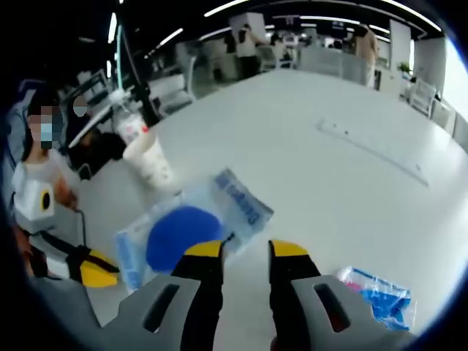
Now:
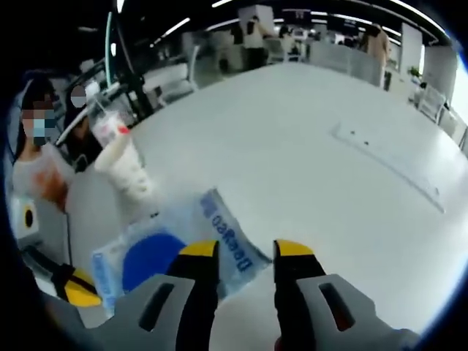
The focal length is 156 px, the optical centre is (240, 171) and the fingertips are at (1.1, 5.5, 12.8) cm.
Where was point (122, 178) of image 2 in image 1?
[149, 165]
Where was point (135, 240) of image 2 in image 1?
[160, 216]
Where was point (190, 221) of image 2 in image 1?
[208, 195]
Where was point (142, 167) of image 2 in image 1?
[164, 158]
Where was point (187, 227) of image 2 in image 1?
[206, 199]
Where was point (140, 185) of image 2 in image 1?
[163, 172]
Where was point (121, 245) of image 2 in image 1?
[146, 222]
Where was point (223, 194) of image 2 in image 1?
[234, 172]
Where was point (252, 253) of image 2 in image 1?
[260, 208]
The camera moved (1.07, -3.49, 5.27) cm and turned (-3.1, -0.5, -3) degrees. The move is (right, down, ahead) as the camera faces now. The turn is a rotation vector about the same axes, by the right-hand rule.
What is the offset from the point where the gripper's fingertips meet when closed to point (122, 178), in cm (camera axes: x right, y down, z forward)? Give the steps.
Match in image 1: (149, 165)
Lens distortion: too large to triangulate
Estimated depth: about 14.4 cm
Right of the camera: about -13.9 cm
Down from the camera: about 0.8 cm
From the fingertips = (right, down, depth) - fingertips = (-13.9, 0.8, 14.4) - (1.1, 5.5, 12.8) = (-15.0, -4.7, 1.6) cm
Is that point where the fingertips would close? no
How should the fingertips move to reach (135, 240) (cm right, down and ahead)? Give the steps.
Match in image 1: (160, 216)
Lens distortion: too large to triangulate
Estimated depth: about 14.1 cm
Right of the camera: about -12.6 cm
Down from the camera: about 8.2 cm
From the fingertips = (right, down, depth) - fingertips = (-12.6, 8.2, 14.1) - (1.1, 5.5, 12.8) = (-13.7, 2.7, 1.3) cm
Is that point where the fingertips would close? no
